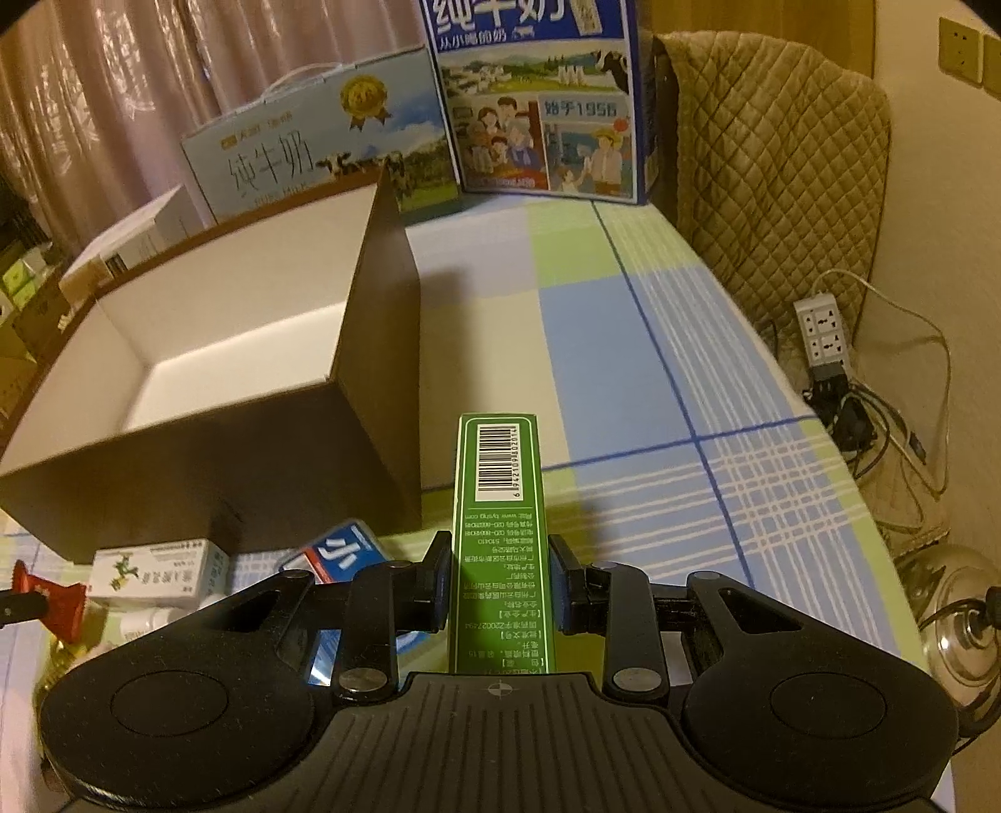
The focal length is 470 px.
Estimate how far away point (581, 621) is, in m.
0.10
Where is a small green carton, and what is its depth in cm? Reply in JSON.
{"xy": [502, 608], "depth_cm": 11.6}
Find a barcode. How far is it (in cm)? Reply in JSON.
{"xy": [498, 449], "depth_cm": 15.2}
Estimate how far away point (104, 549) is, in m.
0.24
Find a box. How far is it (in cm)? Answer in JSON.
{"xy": [279, 326], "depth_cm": 40.4}
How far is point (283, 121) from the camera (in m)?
0.36
